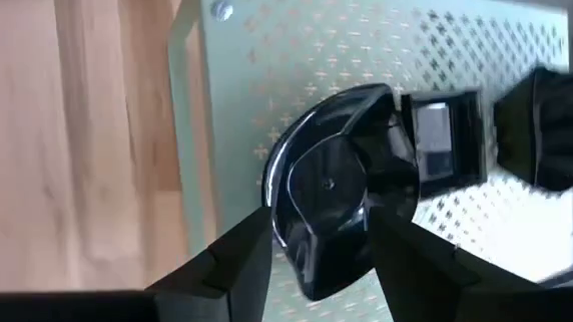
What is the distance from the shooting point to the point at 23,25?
24.5cm

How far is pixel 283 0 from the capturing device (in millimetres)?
172

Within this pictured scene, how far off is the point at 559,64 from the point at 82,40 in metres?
0.398

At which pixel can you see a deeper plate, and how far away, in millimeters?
(559, 127), 236 millimeters

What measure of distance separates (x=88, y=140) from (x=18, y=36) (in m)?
0.088

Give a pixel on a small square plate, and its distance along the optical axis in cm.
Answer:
(439,141), 19.1 cm

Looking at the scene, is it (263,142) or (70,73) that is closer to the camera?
(263,142)

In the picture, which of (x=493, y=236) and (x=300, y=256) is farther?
(x=493, y=236)

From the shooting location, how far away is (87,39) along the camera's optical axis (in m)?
0.262

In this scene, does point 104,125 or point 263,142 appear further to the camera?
point 104,125

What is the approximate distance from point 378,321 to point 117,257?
21.1 centimetres

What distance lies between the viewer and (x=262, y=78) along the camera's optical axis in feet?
0.548

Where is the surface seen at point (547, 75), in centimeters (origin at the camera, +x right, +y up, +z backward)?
(17.4, 5.7, -21.5)

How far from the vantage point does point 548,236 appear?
28.0 cm

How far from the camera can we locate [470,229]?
23.5 cm

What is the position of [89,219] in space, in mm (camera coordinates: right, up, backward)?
(-159, -47, -264)

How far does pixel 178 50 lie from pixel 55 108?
0.351ft

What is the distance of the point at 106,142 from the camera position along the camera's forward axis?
0.268 metres

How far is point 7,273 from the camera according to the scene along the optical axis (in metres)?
0.242
